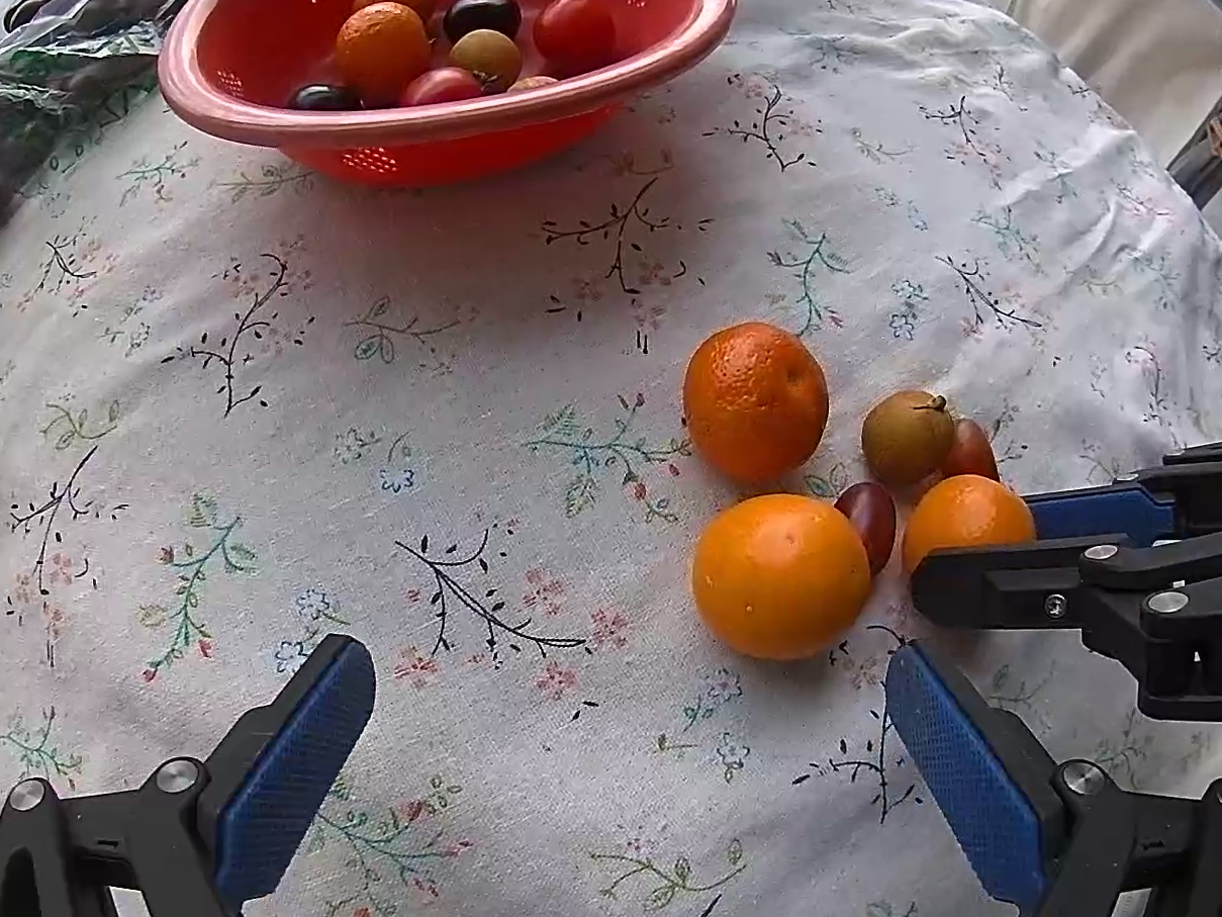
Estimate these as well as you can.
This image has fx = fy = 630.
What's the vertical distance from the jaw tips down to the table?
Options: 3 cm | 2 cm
2 cm
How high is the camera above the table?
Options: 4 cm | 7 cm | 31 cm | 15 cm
15 cm
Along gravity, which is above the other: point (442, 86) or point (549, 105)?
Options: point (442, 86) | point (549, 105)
point (549, 105)
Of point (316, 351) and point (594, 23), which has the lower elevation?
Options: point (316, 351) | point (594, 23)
point (316, 351)
